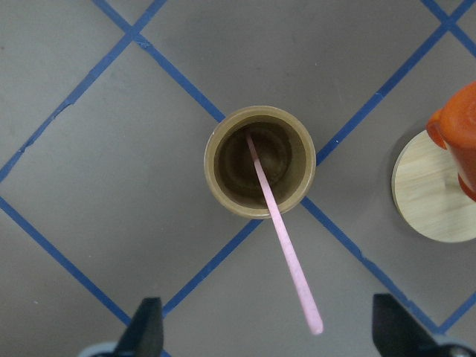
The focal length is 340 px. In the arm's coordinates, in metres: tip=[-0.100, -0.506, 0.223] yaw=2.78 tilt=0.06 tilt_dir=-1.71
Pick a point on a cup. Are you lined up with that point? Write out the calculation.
Cup: at (451, 126)
Spot straight below the gripper: (254, 225)
Error right in the image ~ 0.133 m
Error up in the image ~ 0.090 m
Image right, in the arm's axes = (cos(yaw), sin(yaw)) = (cos(2.78), sin(2.78)) = (-0.935, 0.354)
Image up, in the arm's axes = (-sin(yaw), cos(yaw)) = (-0.354, -0.935)
Move = error right * image right + error up * image up = 0.133 * (-0.935, 0.354) + 0.090 * (-0.354, -0.935) = (-0.156, -0.037) m
Target = tip + move = (-0.100, -0.506) + (-0.156, -0.037) = (-0.256, -0.543) m
Distance to move = sqrt((-0.156)**2 + (-0.037)**2) = 0.160 m
Lined up (within 0.02 m)? 0.160 >= 0.02, so no
